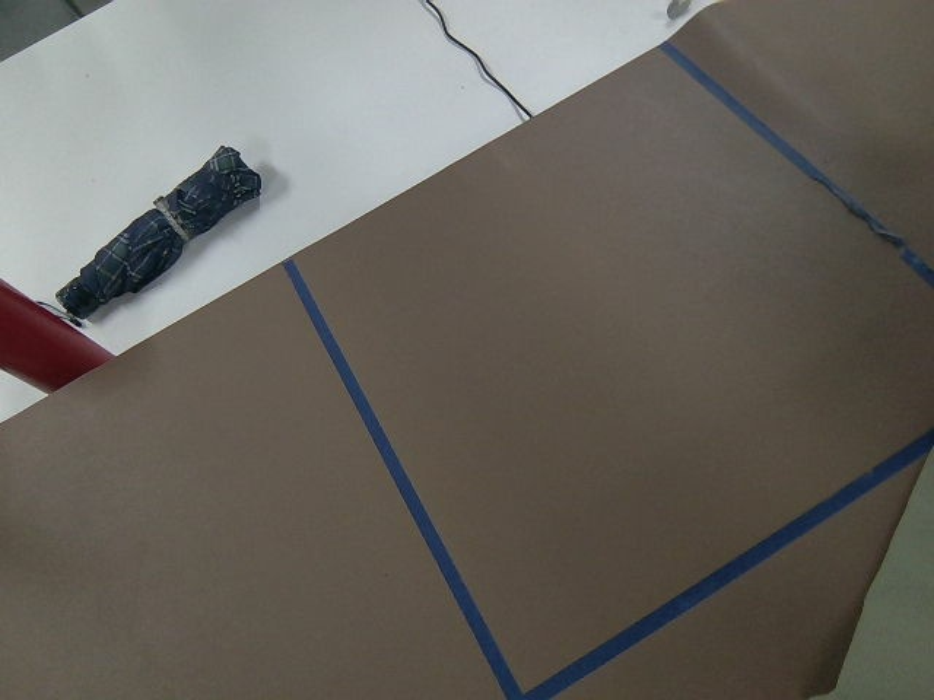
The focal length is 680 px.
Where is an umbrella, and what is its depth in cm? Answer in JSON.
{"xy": [148, 247], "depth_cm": 72.7}
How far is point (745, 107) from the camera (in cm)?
58.6
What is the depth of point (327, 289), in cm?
58.0
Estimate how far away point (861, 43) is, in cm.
59.3
